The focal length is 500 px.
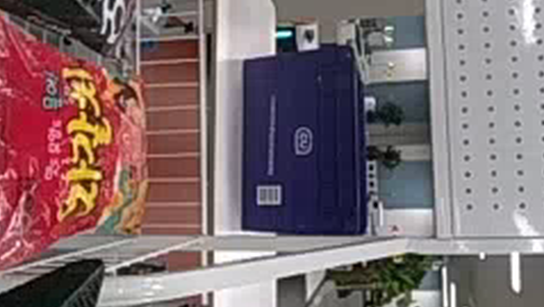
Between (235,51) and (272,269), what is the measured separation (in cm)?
111.2

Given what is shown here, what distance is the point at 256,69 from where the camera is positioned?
4.684 ft

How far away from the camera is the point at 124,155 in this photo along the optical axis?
0.454 m

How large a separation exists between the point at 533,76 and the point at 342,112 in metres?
0.849

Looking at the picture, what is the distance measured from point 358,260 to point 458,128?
6.82 inches

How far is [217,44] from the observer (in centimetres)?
129.6

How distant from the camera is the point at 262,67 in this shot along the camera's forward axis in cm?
142.0

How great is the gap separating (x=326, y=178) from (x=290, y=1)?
1.623 metres

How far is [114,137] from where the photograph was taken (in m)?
0.438

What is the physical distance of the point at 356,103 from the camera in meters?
1.335

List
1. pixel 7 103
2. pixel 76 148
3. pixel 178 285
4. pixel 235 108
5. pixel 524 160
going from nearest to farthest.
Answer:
1. pixel 178 285
2. pixel 7 103
3. pixel 76 148
4. pixel 524 160
5. pixel 235 108

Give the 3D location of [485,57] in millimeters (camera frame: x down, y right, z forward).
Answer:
(-97, 216, 485)

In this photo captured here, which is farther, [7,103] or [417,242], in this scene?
[417,242]

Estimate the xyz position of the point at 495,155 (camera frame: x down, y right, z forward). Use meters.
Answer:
(0.002, 0.222, 0.480)

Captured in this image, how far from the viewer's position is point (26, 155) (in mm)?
353

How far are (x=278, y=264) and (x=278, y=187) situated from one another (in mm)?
988

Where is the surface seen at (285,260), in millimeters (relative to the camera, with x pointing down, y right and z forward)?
(80, 11, 373)

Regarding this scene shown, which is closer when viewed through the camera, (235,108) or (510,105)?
(510,105)

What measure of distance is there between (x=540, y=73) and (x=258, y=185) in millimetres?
969

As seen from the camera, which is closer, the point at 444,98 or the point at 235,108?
the point at 444,98

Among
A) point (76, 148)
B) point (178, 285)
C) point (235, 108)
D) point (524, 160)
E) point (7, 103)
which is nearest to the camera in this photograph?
point (178, 285)

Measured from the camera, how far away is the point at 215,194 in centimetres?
126.1

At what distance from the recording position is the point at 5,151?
34.3 centimetres
